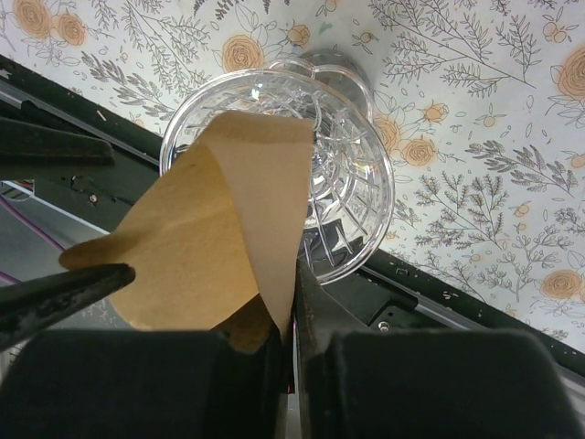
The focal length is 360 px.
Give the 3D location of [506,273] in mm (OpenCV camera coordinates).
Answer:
(232, 56, 391)

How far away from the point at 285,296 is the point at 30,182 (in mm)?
498

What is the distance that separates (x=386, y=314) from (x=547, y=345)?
20.0 cm

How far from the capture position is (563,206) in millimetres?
341

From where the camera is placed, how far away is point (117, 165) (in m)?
0.417

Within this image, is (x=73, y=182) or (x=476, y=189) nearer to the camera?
(x=476, y=189)

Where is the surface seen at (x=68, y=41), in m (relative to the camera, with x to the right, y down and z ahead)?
(-0.228, -0.182, 0.354)

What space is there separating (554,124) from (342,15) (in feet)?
0.676

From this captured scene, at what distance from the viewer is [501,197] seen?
13.74 inches

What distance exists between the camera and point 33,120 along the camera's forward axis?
15.92 inches

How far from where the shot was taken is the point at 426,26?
28.9cm

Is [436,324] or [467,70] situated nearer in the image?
[467,70]

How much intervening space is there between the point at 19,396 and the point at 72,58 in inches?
16.93

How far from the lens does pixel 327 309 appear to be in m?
0.091

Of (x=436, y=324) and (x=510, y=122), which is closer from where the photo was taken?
(x=510, y=122)

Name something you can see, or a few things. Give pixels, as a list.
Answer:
- clear ribbed glass dripper [347,192]

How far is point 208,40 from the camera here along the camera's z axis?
327 millimetres

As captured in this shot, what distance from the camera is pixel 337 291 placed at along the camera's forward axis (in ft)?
1.461
